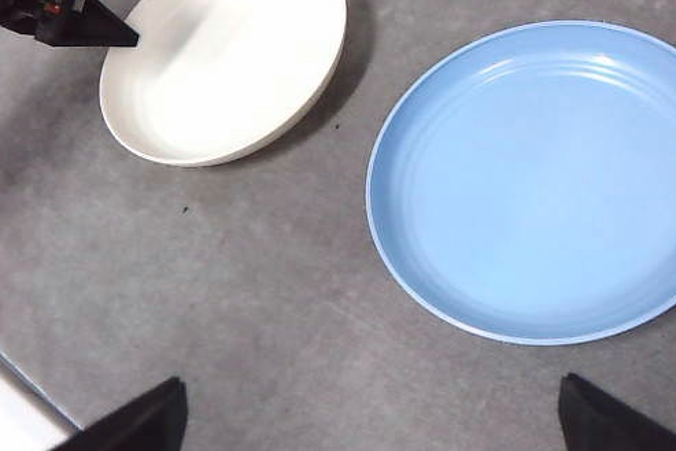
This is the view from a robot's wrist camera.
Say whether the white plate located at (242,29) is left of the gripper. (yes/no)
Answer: Yes
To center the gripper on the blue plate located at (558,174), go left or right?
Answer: Right
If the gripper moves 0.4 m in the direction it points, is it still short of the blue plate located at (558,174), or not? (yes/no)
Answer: No
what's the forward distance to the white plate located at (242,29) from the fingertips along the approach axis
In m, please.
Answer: About 0.403 m
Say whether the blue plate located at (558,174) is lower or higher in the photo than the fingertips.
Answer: Higher
